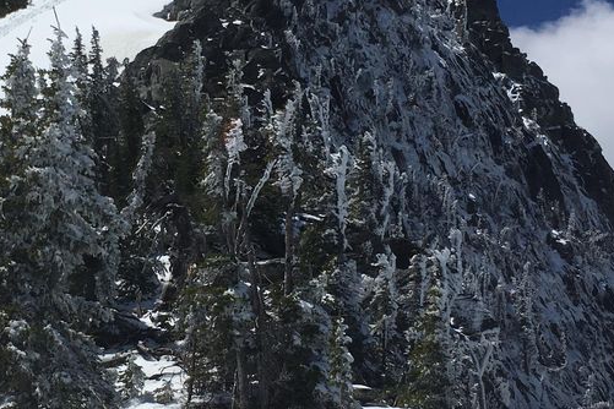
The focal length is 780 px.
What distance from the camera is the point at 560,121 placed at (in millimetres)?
76981

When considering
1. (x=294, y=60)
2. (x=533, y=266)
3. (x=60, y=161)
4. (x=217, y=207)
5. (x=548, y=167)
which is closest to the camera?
(x=60, y=161)

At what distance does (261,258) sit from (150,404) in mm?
7175

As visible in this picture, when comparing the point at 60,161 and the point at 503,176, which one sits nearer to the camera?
the point at 60,161

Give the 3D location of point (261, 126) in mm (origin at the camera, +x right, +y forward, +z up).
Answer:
(-2134, 35852, 3509)

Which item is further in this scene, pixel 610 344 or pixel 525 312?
pixel 610 344

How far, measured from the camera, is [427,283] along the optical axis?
32.5 metres

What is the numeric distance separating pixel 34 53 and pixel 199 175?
30047 mm

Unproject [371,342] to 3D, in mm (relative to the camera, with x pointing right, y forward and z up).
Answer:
(2189, 28301, -4885)

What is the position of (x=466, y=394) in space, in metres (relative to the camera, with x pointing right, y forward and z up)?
(5.76, 30.51, -7.14)

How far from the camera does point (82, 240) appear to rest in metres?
17.1

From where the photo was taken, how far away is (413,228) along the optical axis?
1621 inches

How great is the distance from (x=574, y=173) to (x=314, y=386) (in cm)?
5734

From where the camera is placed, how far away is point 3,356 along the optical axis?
15.4 m

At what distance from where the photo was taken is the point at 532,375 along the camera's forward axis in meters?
45.9

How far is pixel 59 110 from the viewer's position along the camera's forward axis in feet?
56.2

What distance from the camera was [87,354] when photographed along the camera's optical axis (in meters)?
16.7

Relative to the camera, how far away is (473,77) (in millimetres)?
61124

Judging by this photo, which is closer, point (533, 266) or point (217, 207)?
point (217, 207)

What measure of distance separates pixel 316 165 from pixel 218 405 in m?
18.9

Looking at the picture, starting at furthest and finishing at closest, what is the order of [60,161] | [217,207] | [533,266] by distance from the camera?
1. [533,266]
2. [217,207]
3. [60,161]

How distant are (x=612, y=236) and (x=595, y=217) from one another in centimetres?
307

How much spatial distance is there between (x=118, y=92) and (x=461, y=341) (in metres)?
18.7
